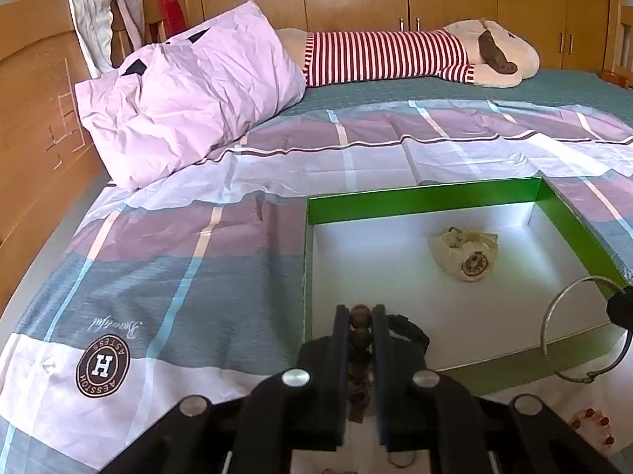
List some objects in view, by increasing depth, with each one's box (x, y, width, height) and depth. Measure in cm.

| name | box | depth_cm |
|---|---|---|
| beige pouch | [429, 227, 69, 55] | 31.4 |
| gold brooch | [460, 251, 30, 26] | 32.4 |
| green box | [304, 177, 321, 218] | 38.2 |
| pink pillow | [75, 1, 230, 189] | 54.5 |
| red striped plush toy | [277, 20, 262, 67] | 89.5 |

